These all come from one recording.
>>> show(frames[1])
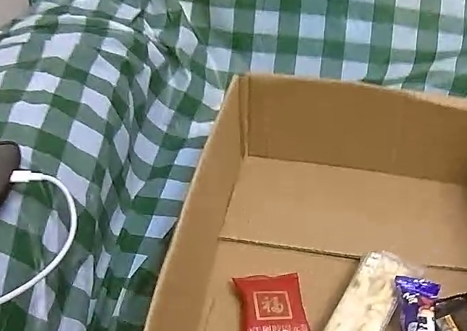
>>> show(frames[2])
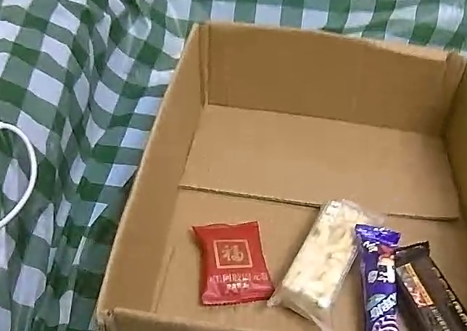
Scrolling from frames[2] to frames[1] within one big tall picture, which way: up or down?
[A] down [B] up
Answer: [B]
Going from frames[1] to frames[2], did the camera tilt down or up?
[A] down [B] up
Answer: [A]
